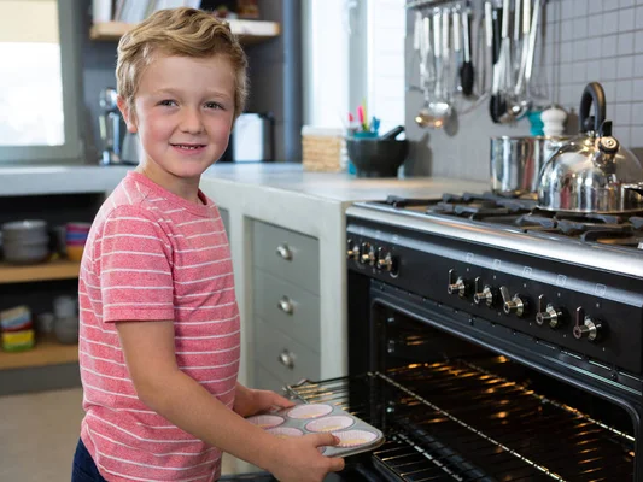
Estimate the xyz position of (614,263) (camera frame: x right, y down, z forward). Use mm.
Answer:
(339, 26, 959)

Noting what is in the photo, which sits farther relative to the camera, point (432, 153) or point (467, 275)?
point (432, 153)

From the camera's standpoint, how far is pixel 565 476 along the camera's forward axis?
1.22 metres

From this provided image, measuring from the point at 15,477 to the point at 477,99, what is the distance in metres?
1.68

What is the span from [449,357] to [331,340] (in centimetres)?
27

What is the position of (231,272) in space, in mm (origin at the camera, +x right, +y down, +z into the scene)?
(-115, 41, 1053)

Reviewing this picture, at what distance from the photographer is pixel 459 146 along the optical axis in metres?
2.34

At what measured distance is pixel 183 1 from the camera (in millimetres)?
3332

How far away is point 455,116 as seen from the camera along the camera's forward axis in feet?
7.70

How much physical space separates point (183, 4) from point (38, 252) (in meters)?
1.15

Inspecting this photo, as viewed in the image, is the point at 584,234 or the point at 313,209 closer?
the point at 584,234

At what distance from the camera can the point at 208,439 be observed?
0.92 m

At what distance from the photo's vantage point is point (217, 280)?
1019 millimetres

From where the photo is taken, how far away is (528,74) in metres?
2.00

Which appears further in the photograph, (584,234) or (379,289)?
(379,289)

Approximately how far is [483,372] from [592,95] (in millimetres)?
558

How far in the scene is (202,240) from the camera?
3.30 feet

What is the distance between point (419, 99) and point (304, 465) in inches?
68.8

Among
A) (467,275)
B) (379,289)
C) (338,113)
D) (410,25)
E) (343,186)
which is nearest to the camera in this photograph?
(467,275)

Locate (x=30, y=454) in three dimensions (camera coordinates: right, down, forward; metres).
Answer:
(-0.89, 0.65, 2.54)

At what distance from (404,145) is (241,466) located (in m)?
1.03

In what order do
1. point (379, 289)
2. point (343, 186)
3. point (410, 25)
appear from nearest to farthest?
point (379, 289), point (343, 186), point (410, 25)

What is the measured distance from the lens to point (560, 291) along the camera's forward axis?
41.6 inches
